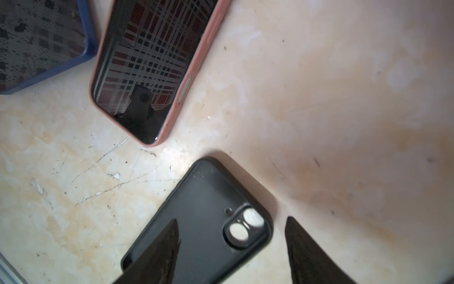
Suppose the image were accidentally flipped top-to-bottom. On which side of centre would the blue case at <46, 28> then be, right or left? left
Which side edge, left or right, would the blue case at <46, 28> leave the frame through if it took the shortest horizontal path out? left
